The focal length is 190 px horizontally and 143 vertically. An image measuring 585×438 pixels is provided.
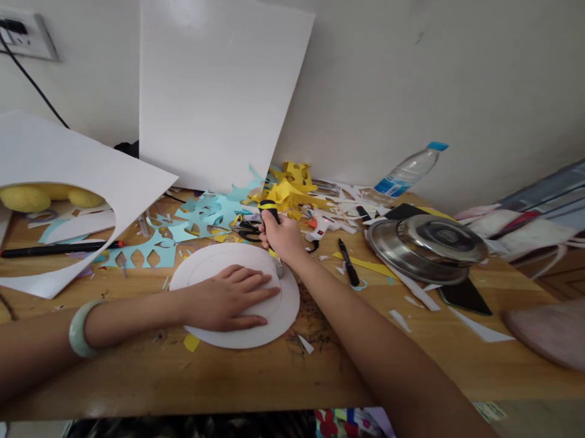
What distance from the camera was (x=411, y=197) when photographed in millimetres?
774

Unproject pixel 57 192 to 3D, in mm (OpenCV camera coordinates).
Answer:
(-395, -61, 233)

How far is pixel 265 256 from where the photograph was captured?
1.106 ft

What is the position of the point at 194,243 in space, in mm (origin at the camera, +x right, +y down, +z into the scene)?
(-170, 58, 308)

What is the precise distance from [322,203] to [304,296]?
30.6 centimetres

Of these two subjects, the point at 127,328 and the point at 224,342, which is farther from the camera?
the point at 224,342

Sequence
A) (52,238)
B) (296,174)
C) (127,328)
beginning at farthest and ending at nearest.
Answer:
(296,174), (52,238), (127,328)

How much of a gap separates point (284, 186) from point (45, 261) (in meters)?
0.441

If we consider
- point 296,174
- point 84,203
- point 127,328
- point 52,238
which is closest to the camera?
point 127,328

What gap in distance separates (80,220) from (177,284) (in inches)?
8.94

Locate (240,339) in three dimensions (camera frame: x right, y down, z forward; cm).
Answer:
(-6.2, 19.3, 22.5)

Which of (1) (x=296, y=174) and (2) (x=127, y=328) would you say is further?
(1) (x=296, y=174)

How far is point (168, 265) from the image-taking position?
0.258 meters

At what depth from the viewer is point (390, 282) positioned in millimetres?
402

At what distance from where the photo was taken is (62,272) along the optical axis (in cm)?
17.9

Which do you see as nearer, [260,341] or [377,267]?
[260,341]

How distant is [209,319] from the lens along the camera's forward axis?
20.0cm

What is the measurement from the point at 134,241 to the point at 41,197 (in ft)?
0.564

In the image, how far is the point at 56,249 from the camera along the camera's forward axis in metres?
0.204

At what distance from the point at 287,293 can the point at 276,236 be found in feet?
0.375

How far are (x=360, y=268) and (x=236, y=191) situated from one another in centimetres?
30.4

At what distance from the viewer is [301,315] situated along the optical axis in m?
0.285

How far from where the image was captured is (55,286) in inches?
6.72
